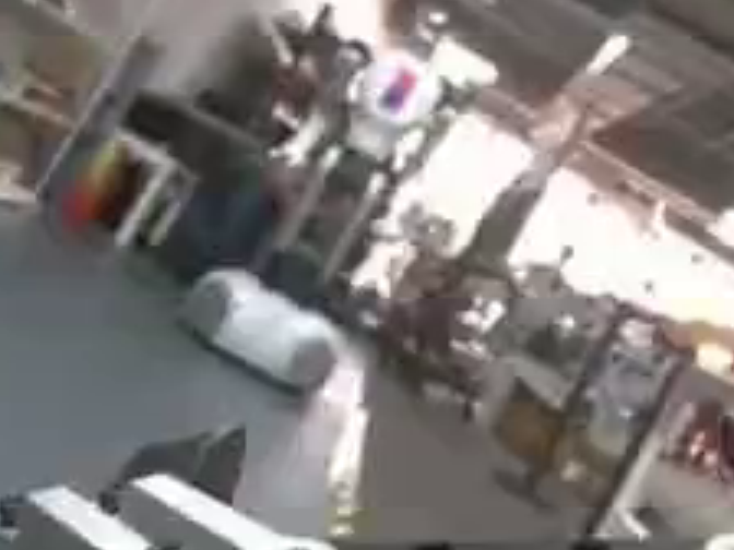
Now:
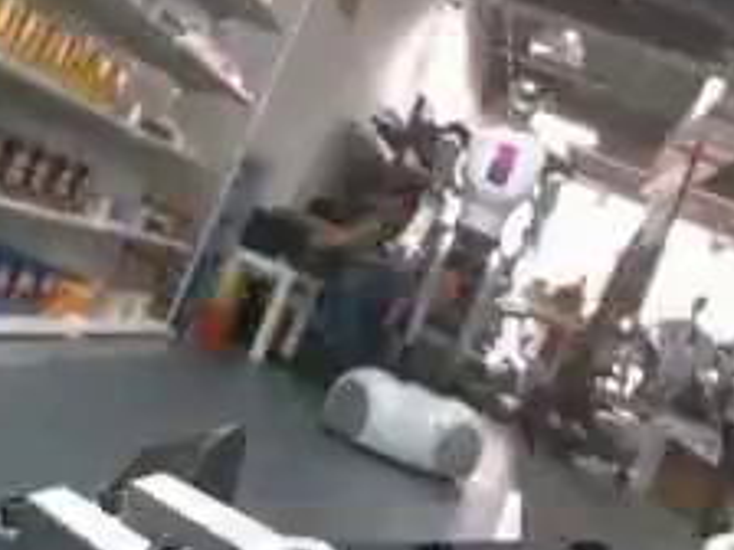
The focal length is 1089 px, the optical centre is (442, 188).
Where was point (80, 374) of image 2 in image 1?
out of view
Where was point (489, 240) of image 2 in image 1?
[374, 161]
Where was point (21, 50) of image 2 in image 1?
out of view
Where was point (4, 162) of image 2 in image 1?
out of view
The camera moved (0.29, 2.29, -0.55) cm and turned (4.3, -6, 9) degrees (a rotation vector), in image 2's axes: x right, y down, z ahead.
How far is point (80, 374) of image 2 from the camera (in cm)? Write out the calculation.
Same point in image 1: out of view, so can't triangulate
Depth by eye ≈ 347.7 cm
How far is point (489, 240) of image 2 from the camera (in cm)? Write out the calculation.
Same point in image 1: (374, 161)
Lens distortion: small
Without the rotation = (374, 161) rotated by (-4.3, 6, -9) degrees = (491, 245)
Parallax in y = 245 − 240 = 5 px, too small to triangulate
Depth by eye ≈ 438.6 cm
